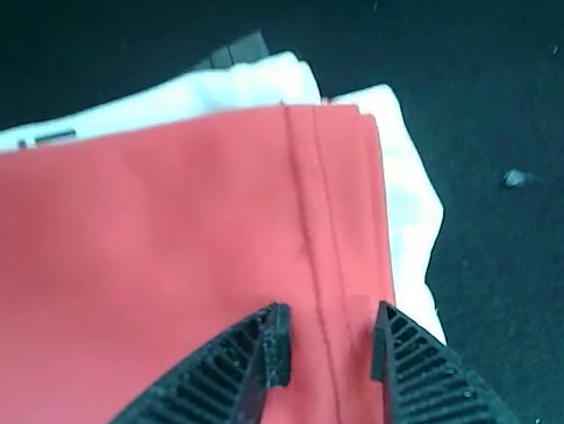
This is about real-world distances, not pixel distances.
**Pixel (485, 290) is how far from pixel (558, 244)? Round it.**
3 cm

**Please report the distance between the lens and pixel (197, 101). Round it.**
17 cm

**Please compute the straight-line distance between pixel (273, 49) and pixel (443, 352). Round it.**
14 cm

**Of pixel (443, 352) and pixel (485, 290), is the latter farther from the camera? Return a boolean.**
True

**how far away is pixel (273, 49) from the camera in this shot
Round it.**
20 cm

